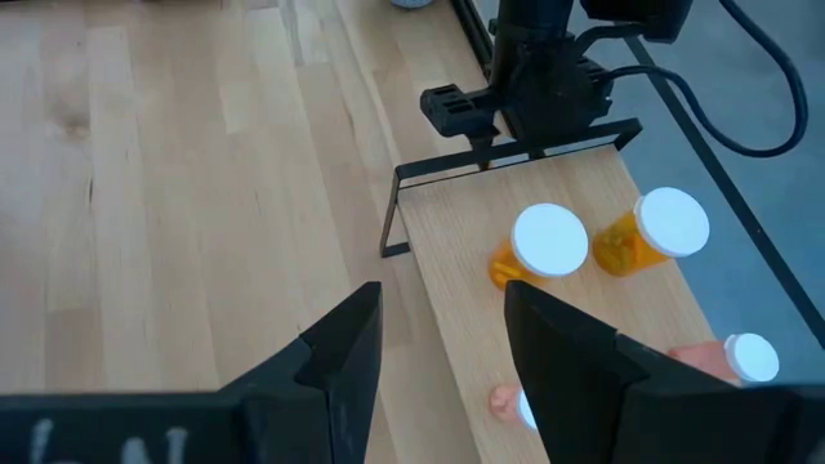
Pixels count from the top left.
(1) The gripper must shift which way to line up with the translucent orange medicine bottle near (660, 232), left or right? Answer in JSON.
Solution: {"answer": "right"}
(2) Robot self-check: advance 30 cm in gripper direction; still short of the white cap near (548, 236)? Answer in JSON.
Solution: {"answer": false}
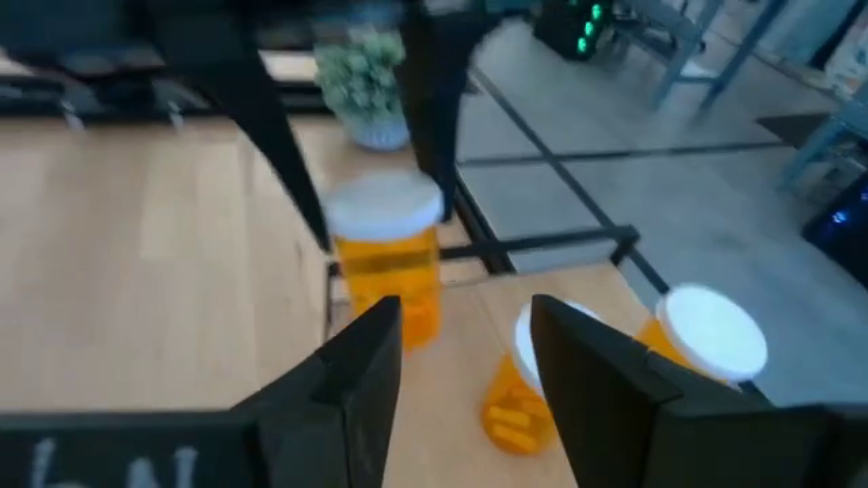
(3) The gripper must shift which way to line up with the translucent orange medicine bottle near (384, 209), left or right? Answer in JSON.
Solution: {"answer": "left"}
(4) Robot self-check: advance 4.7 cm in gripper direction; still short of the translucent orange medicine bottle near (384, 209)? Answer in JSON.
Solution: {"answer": true}
